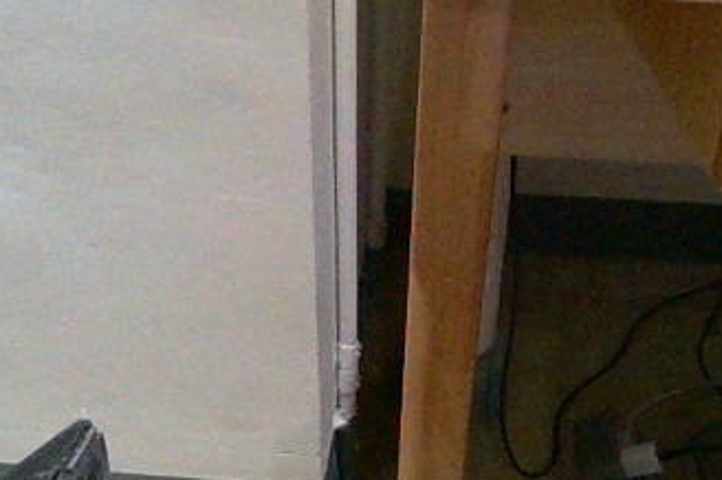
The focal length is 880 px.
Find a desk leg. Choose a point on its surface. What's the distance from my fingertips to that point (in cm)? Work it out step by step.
Where the fingertips would meet: at (452, 461), depth ≈ 10.2 cm
Desk leg: at (467, 27), depth ≈ 37.1 cm
Forward = object depth − fingertip depth = 37.1 − 10.2 = 26.9 cm
Right of the fingertips ≈ 3.0 cm
Down from the fingertips ≈ -12.6 cm
Distance = √(forward² + right² + down²) = √(26.9² + 3.0² + (-12.6)²) = 29.9 cm
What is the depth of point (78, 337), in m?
0.846
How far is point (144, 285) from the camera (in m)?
0.809
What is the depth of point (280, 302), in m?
0.816
